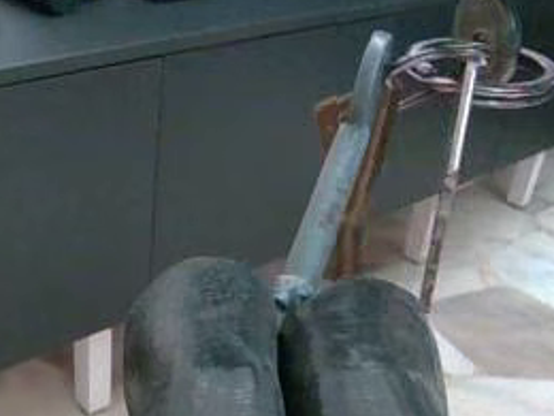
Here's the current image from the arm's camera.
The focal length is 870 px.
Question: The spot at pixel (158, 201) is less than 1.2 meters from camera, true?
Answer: Yes

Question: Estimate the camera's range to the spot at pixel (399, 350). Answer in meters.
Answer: 0.083 meters

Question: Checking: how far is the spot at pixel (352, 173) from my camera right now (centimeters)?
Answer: 13.4 centimeters

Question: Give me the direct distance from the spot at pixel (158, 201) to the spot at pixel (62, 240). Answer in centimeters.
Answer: 12.2 centimeters

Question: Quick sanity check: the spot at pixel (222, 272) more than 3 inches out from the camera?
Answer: Yes

